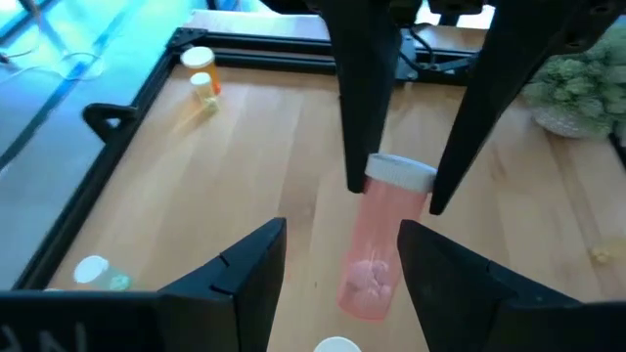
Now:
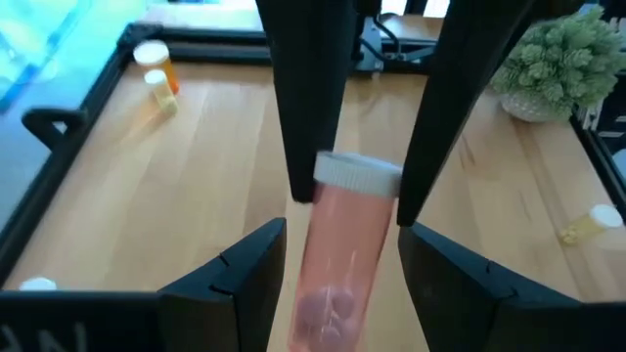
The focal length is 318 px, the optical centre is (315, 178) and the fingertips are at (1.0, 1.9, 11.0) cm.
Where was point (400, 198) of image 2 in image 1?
[433, 193]
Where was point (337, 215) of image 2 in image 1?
[381, 204]
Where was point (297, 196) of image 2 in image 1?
[351, 187]
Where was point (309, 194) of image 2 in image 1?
[360, 186]
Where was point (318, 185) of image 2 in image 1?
[367, 179]
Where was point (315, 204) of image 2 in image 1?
[364, 194]
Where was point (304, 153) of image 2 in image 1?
[358, 153]
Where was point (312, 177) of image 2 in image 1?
[363, 173]
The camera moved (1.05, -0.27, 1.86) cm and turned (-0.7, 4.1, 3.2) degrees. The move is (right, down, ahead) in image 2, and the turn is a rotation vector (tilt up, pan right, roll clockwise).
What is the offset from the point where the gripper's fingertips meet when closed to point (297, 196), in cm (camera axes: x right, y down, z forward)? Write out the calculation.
Match in image 1: (351, 187)
Lens distortion: small
Corrected for the turn = (351, 187) rotated by (0.7, -4.1, -3.2) degrees = (328, 182)
Disparity in x = 328 - 297 = 31 px
Pixels from centre = 328 - 315 = 13 px
Depth = (focal length * move right - pixels from centre * move ahead) / disparity = (318 * 1.05 - 13 * 1.86) / 31 = (333.9 - 24.18) / 31 = 309.72 / 31 = 10.0 cm
Right of the camera = (x - centre x) * depth / focal length = (297 - 315) * 10.0 / 318 = -0.6 cm
Down from the camera = (y - centre y) * depth / focal length = (196 - 178) * 10.0 / 318 = 0.6 cm
Offset = (right, down, depth) - fingertips = (-0.6, 0.6, 10.0) - (1.0, 1.9, 11.0) = (-1.6, -1.3, -1.0) cm
Between the fingers? maybe
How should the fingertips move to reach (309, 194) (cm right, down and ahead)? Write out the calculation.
Match in image 1: (360, 186)
Lens distortion: small
Corrected for the turn = (360, 186) rotated by (0.7, -4.1, -3.2) degrees = (337, 180)
Disparity in x = 337 - 309 = 28 px
Pixels from centre = 337 - 315 = 22 px
Depth = (focal length * move right - pixels from centre * move ahead) / disparity = (318 * 1.05 - 22 * 1.86) / 28 = (333.9 - 40.92) / 28 = 292.98 / 28 = 10.5 cm
Right of the camera = (x - centre x) * depth / focal length = (309 - 315) * 10.5 / 318 = -0.2 cm
Down from the camera = (y - centre y) * depth / focal length = (194 - 178) * 10.5 / 318 = 0.5 cm
Offset = (right, down, depth) - fingertips = (-0.2, 0.5, 10.5) - (1.0, 1.9, 11.0) = (-1.2, -1.4, -0.5) cm
Between the fingers? maybe
